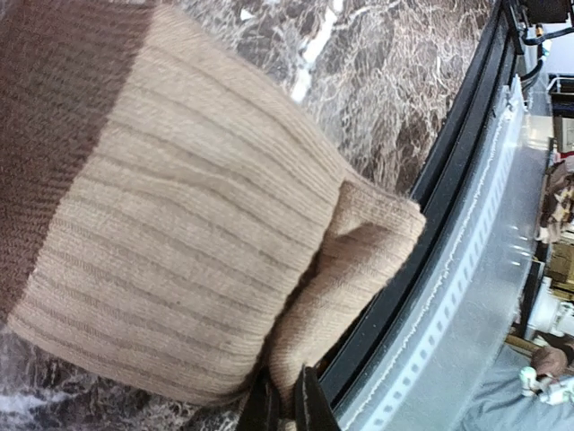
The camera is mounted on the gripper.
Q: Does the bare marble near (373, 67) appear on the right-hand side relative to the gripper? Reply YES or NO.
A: YES
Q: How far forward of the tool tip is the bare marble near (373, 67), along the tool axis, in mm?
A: Looks like 57 millimeters.
